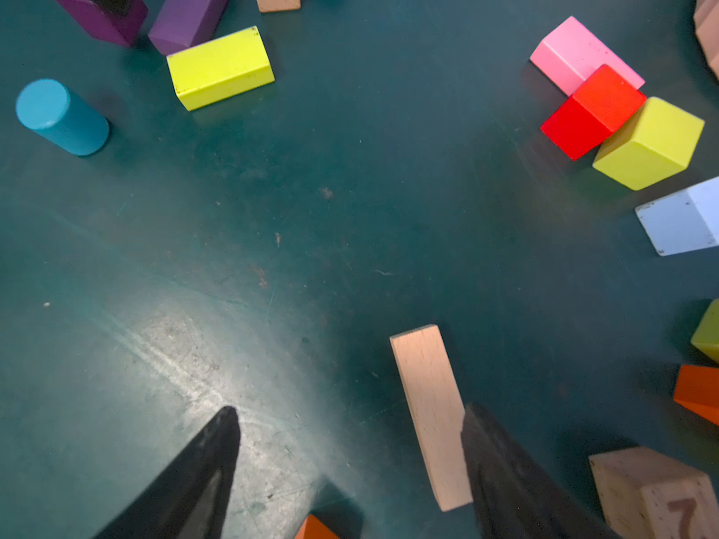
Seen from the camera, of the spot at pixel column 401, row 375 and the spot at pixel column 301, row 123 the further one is the spot at pixel column 301, row 123.
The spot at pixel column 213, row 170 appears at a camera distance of 18.3 cm.
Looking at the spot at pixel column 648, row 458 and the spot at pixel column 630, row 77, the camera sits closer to the spot at pixel column 648, row 458.
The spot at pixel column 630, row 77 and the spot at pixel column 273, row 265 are 24.6 cm apart.
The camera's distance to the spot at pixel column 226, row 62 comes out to 18.0 cm.
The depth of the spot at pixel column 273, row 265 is 17.6 cm.
